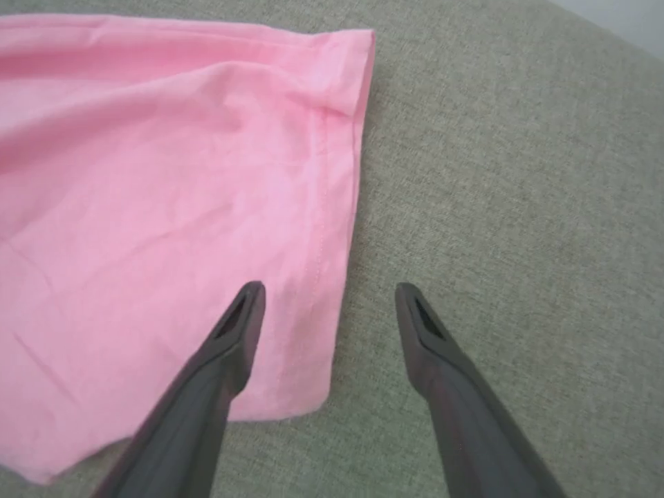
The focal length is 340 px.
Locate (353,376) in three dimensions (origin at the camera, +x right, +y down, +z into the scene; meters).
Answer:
(0.008, 0.049, 0.132)

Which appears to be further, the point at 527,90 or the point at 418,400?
the point at 527,90

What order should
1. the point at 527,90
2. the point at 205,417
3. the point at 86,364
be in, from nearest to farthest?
1. the point at 205,417
2. the point at 86,364
3. the point at 527,90

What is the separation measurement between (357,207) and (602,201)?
124 millimetres

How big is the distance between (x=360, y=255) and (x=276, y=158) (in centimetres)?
5.4

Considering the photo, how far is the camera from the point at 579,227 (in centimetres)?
16.0

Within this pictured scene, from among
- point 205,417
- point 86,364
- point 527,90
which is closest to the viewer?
point 205,417

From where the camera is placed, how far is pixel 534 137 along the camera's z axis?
171 mm

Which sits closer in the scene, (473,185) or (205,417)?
(205,417)

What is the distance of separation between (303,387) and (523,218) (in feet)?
0.402

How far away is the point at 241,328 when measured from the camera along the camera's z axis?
0.085 meters

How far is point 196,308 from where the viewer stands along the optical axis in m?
0.126

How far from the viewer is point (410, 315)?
95 mm

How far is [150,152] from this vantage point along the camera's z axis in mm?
139

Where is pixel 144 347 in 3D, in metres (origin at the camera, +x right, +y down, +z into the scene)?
(-0.068, 0.036, 0.122)

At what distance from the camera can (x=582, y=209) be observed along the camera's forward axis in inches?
6.42

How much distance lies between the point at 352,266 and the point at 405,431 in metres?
0.066

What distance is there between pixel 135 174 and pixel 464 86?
0.529 ft

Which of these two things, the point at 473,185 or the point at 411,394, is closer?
the point at 411,394

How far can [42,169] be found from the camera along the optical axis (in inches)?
5.19

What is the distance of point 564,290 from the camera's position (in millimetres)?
151

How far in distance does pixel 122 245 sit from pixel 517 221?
16.8 cm

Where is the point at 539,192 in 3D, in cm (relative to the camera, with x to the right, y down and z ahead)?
(9.9, -2.7, 16.2)
